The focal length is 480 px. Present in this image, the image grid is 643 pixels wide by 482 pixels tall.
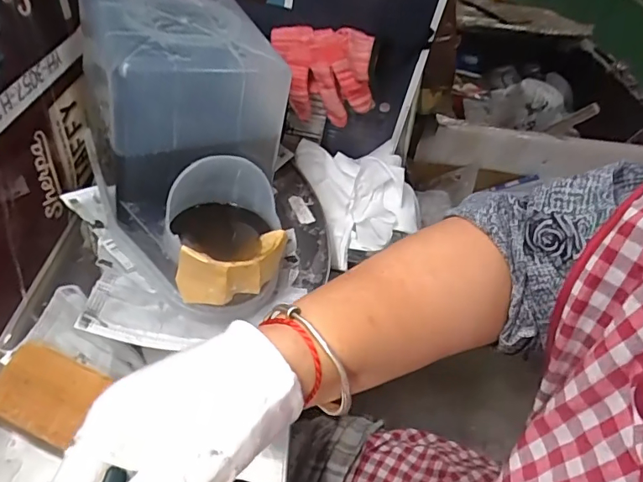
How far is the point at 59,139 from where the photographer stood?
0.427 metres

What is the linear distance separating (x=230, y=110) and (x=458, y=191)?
0.939 meters

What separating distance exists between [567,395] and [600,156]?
3.963ft

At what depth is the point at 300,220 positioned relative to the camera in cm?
46.5

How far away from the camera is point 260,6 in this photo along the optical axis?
0.491 meters

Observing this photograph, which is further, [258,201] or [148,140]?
[258,201]

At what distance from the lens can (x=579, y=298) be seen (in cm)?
26.4

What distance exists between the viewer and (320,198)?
504 mm

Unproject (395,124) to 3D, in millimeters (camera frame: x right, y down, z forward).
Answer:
(86, -135, 555)

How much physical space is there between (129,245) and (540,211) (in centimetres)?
30.6

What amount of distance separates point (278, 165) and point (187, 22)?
0.179m

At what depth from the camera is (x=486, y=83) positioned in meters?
1.668

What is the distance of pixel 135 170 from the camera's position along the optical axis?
1.177 feet

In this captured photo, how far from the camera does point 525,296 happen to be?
29.1 centimetres

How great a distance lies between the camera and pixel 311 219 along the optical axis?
461 millimetres

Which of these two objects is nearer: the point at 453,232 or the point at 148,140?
the point at 453,232

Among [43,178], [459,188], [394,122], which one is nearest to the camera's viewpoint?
[43,178]

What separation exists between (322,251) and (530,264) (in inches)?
7.43

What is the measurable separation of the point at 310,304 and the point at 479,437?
1.162 meters

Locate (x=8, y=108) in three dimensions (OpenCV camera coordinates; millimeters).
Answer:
(-229, -97, 349)

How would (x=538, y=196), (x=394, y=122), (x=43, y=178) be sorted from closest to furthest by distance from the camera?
(x=538, y=196), (x=43, y=178), (x=394, y=122)

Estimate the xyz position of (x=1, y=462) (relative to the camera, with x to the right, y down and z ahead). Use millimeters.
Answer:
(-217, 150, 323)

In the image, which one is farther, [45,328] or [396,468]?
[396,468]
